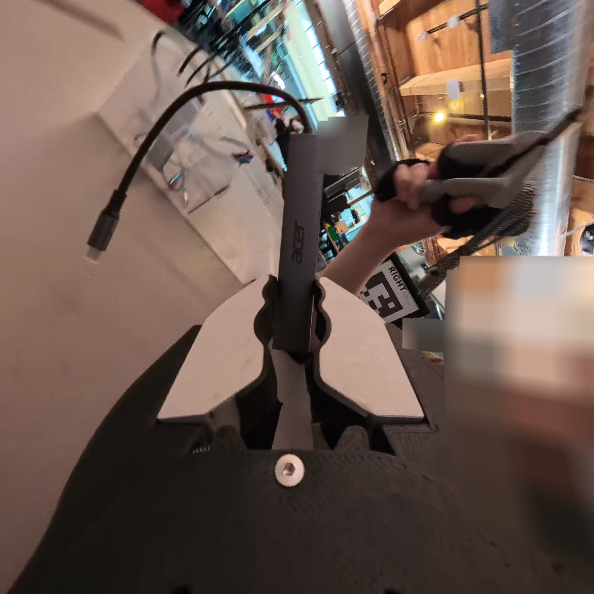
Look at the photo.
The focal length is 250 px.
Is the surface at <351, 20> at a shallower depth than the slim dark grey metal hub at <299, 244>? nope
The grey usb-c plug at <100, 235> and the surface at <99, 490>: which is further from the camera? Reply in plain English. The grey usb-c plug at <100, 235>, it's more distant.
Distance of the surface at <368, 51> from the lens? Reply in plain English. Maybe 450.8cm.
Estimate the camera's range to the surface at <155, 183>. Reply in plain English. The depth is 31.7cm.
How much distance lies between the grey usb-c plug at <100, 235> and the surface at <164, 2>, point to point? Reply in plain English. About 477.4cm, straight-line.
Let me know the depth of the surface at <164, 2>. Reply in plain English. 300.8cm or so.
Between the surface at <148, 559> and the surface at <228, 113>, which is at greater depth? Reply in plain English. Probably the surface at <228, 113>.
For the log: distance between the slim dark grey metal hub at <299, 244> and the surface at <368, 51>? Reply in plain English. Roughly 634.3cm.
